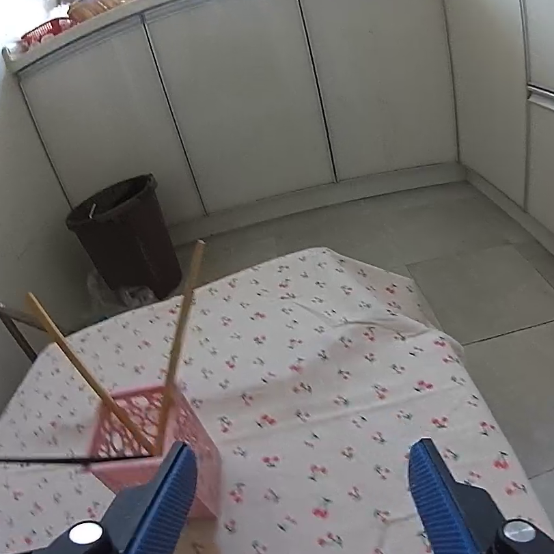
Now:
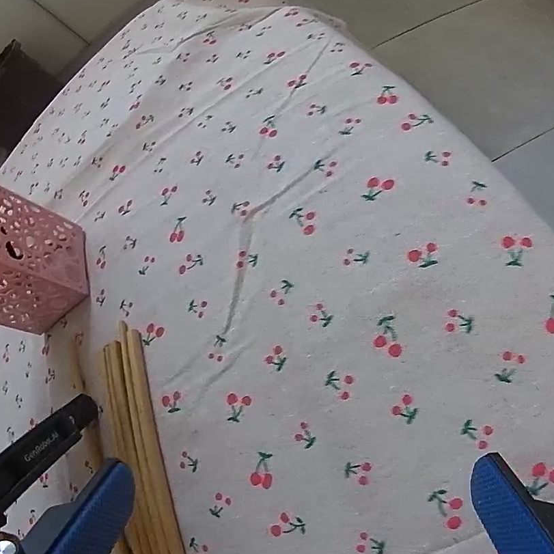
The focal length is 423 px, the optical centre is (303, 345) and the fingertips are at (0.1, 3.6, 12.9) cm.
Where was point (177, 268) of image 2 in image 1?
[317, 539]
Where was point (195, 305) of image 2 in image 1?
out of view
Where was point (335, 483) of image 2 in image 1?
out of view
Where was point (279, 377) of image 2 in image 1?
out of view
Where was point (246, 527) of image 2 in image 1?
out of view
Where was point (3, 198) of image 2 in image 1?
[185, 409]
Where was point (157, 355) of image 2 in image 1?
out of view
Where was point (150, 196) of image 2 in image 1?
[298, 464]
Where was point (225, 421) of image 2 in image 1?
out of view
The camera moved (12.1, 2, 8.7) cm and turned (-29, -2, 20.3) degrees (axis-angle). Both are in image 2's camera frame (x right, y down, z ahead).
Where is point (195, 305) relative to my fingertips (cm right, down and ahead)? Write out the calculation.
Match in image 1: out of view, so can't triangulate
Depth ≈ 23.3 cm
Right of the camera ≈ -6.1 cm
Down from the camera ≈ -2.3 cm
Offset = (right, down, depth) − fingertips = (-6.1, -2.3, 23.3) − (0.1, 3.6, 12.9) = (-6.2, -5.9, 10.4) cm
Between the fingers? no
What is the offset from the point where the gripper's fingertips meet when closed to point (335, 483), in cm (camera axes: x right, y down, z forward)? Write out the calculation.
Match in image 1: out of view, so can't triangulate
Depth ≈ 18.1 cm
Right of the camera ≈ 1.4 cm
Down from the camera ≈ 6.1 cm
Offset = (right, down, depth) − fingertips = (1.4, 6.1, 18.1) − (0.1, 3.6, 12.9) = (1.3, 2.5, 5.2) cm
Between the fingers? no
